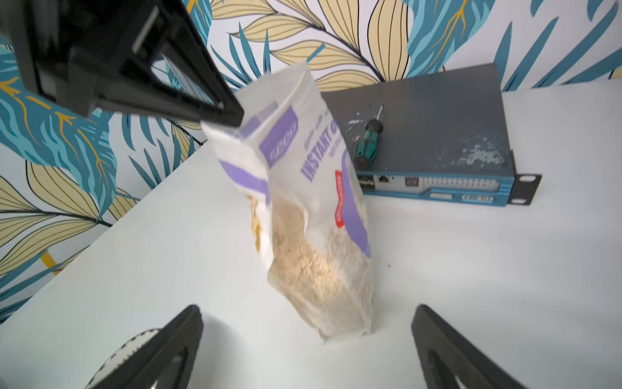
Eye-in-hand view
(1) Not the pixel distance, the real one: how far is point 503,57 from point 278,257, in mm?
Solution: 523
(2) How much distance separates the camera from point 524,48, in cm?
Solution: 37.5
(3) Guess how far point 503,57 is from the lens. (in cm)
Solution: 39.3
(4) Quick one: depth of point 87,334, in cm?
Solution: 33.5
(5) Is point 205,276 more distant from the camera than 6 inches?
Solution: Yes
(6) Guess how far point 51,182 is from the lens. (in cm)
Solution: 52.4
